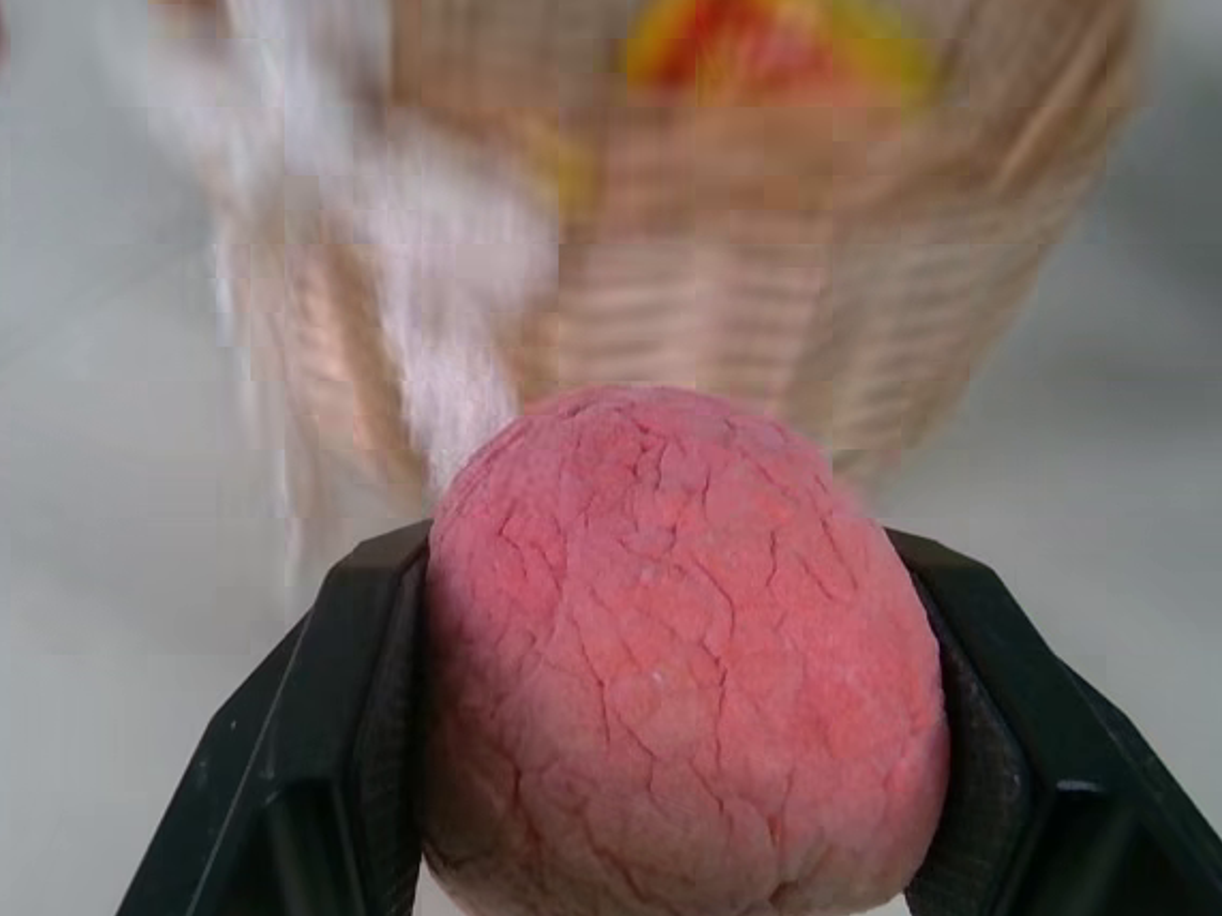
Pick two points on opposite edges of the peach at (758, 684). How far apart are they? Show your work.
Actual size ~ 4.3 cm
Endpoints: (429, 684), (940, 684)
Apparent size = 940 - 429 = 511 px
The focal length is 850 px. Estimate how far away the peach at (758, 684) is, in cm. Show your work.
Depth = focal length * actual size / apparent size = 850 * 4.3 / 511 = 7.2 cm
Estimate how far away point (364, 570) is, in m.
0.079
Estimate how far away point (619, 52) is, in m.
0.268
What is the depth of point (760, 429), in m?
0.085
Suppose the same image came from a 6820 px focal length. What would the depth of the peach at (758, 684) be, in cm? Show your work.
Depth = focal length * actual size / apparent size = 6820 * 4.3 / 511 = 57.4 cm
